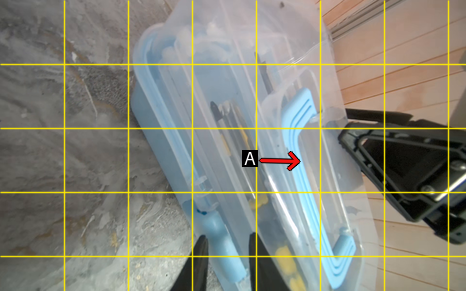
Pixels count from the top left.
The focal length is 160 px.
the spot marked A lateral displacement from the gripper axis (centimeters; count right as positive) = 4.0
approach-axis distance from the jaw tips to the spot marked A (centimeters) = 1.8
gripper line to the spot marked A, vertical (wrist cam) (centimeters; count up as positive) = 4.1
